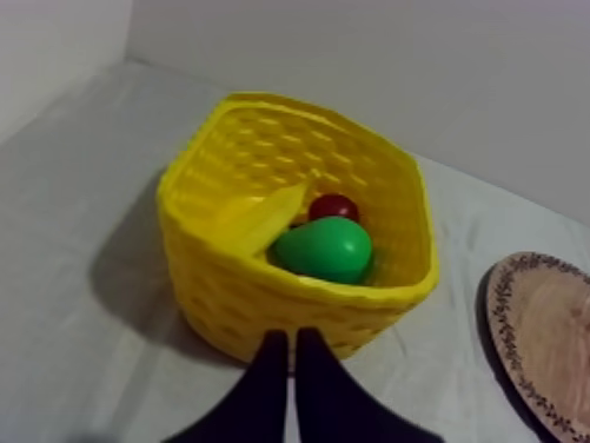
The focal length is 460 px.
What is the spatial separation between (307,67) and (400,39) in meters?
0.140

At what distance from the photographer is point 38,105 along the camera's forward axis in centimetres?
46.0

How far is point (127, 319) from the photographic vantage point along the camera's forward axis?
0.295 m

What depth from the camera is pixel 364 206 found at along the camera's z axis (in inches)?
16.39

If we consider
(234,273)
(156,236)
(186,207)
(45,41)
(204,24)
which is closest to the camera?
(234,273)

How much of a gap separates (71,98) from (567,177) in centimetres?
74.7

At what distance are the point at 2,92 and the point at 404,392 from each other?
1.536ft

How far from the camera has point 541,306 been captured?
1.463 ft

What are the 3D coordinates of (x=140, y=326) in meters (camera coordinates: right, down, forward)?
(-0.105, 0.072, 0.294)

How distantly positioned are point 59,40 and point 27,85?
0.071m

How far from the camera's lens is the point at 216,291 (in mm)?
252

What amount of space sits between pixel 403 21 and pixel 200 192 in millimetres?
406

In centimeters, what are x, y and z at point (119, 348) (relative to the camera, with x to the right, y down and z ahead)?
(-11.5, 8.3, 27.6)

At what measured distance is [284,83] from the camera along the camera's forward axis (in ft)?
2.122

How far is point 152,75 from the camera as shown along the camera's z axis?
2.039 feet

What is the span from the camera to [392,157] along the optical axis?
1.293 ft

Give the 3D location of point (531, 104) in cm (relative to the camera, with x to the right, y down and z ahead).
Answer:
(35.6, -17.6, 60.2)

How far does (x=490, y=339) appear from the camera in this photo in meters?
0.388

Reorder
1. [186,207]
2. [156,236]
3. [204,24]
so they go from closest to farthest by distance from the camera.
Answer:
[186,207]
[156,236]
[204,24]

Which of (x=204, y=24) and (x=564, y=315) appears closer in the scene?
(x=564, y=315)

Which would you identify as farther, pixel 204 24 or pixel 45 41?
pixel 204 24

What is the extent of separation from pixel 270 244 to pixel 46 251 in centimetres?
18.2

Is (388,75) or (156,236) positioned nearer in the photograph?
(156,236)
